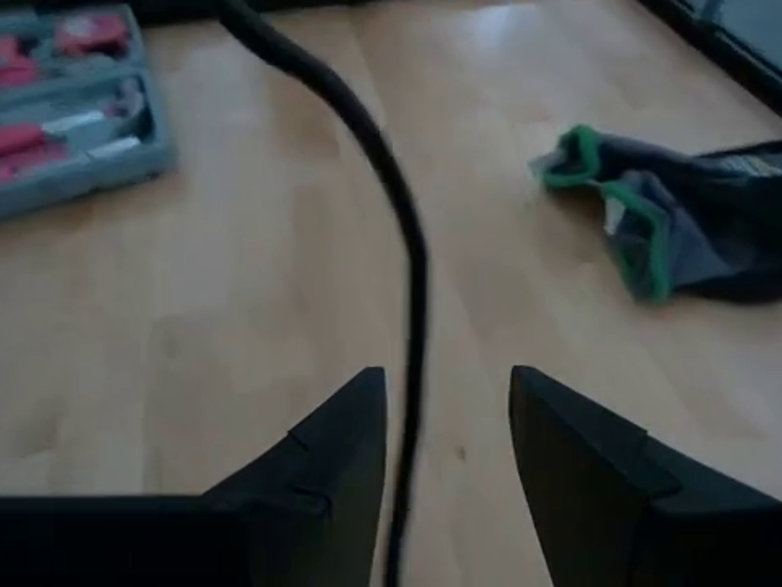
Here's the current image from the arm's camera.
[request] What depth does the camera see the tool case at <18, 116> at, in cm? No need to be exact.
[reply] Approx. 40 centimetres
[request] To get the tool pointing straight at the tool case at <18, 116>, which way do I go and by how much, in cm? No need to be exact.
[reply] 30 centimetres left, then 4 centimetres up
